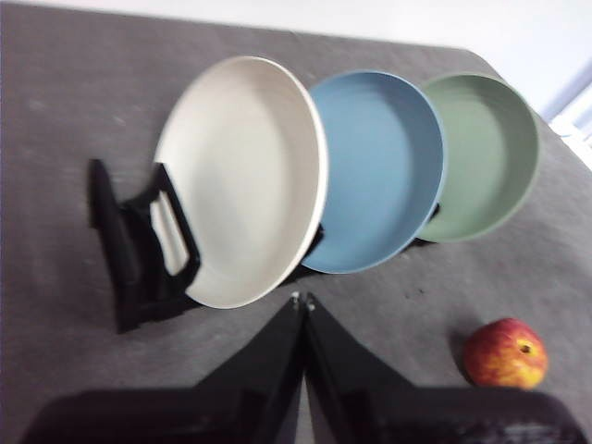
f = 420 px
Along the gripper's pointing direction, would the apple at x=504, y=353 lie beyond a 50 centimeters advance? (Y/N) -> N.
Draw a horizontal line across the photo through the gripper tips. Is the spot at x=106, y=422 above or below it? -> Below.
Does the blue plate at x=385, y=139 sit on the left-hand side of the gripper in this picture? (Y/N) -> N.
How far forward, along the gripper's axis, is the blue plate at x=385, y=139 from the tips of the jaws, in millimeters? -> 297 millimeters.
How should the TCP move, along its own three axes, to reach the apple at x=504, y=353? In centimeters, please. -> Right by 19 centimeters; down by 18 centimeters; forward by 21 centimeters.
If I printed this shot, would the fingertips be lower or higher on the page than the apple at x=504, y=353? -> Higher.
